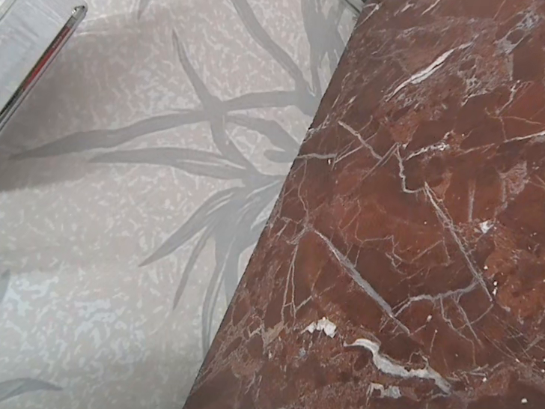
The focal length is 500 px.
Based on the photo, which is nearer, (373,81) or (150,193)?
(373,81)

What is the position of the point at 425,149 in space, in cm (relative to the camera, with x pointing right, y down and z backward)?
(15.2, -5.1, -48.2)

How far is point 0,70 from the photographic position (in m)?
0.525

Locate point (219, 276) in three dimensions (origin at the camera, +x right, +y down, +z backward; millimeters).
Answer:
(-71, 93, -749)

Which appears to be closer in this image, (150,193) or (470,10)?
(470,10)

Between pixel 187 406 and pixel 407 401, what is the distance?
355mm

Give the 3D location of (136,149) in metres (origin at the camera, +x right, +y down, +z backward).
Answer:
(-0.177, -0.072, -0.695)

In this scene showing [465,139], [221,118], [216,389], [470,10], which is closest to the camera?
[465,139]

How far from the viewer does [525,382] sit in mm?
302

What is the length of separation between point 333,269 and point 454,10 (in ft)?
1.016

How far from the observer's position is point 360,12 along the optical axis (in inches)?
30.63

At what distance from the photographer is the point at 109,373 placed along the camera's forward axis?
0.692 metres

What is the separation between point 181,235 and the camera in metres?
0.726

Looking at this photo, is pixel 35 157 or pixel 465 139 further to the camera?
pixel 35 157

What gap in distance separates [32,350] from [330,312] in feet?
1.243

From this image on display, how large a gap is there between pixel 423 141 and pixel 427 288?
0.502 ft

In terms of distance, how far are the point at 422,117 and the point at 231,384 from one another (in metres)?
0.344

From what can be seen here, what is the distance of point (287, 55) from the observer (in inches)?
30.93

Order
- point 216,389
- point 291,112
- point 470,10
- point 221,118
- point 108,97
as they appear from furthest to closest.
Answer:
1. point 291,112
2. point 221,118
3. point 108,97
4. point 216,389
5. point 470,10

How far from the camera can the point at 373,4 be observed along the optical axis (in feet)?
2.470

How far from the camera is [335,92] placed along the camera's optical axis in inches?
28.19

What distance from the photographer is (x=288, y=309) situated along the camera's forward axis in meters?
0.562

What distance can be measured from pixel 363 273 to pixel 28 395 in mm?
435
